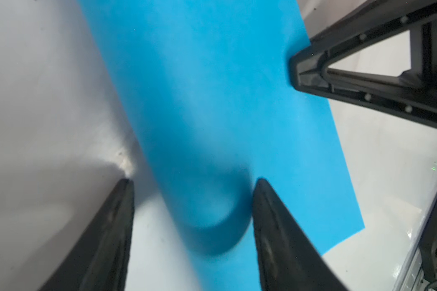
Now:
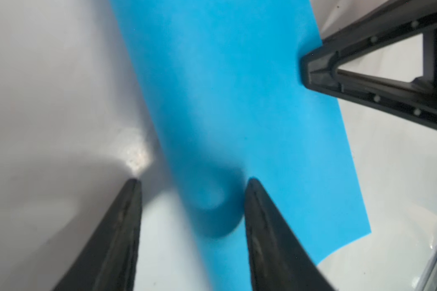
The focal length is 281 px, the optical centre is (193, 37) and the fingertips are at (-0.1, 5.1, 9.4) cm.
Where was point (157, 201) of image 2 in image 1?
[144, 207]
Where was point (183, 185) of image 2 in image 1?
[169, 190]
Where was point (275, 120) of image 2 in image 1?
[268, 123]
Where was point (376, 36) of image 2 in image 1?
[365, 33]
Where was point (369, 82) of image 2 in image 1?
[359, 80]
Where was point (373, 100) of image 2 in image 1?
[364, 99]
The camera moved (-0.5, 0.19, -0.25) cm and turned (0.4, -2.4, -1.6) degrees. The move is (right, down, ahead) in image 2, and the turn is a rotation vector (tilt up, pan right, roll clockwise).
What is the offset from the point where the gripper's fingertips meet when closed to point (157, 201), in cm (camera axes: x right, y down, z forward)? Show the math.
Same point in image 1: (144, 207)
Lens distortion: small
Corrected for the turn = (144, 207) rotated by (-0.4, 2.4, 1.6) degrees = (151, 207)
Disparity in x = 151 - 157 = -6 px, too small to triangulate
Depth by eye: about 10.4 cm
Right of the camera: about -1.3 cm
Down from the camera: about 5.7 cm
Offset = (right, down, depth) - fingertips = (-1.3, 5.7, 10.4) - (-0.1, 5.1, 9.4) = (-1.2, 0.6, 1.0) cm
Would the fingertips close on that exact spot? maybe
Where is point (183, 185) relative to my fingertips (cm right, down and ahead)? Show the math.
Same point in image 1: (169, 190)
Lens distortion: small
Corrected for the turn = (169, 190) rotated by (-0.4, 2.4, 1.6) degrees = (176, 192)
Disparity in x = 176 - 183 = -7 px, too small to triangulate
Depth by eye: about 10.2 cm
Right of the camera: about -0.4 cm
Down from the camera: about 5.1 cm
Offset = (right, down, depth) - fingertips = (-0.4, 5.1, 10.2) - (-0.1, 5.1, 9.4) = (-0.3, 0.0, 0.8) cm
Would the fingertips close on that exact spot? maybe
